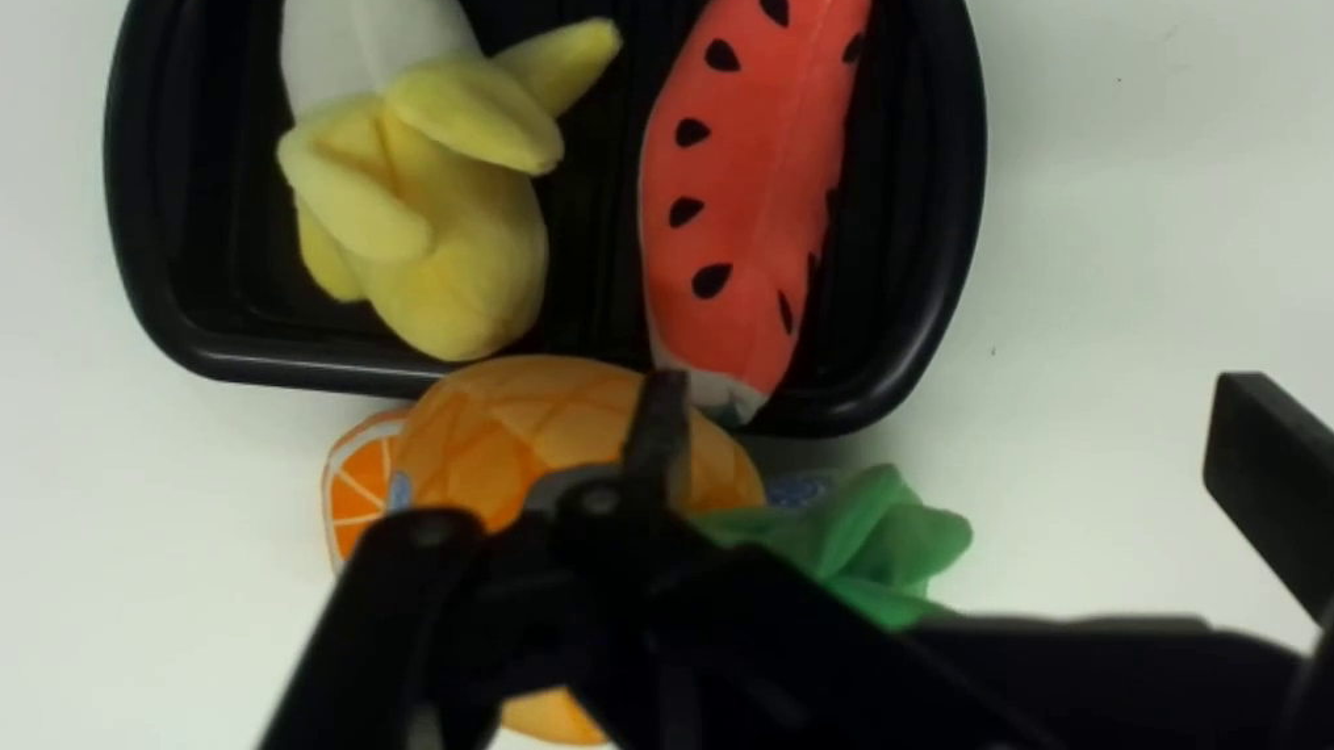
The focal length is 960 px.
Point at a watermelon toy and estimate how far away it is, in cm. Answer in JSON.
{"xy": [739, 174], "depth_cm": 24.9}
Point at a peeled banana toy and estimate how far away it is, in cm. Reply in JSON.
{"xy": [423, 134], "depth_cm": 25.5}
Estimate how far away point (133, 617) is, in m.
0.312
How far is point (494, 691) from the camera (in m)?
0.112
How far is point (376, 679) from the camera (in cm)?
8.7
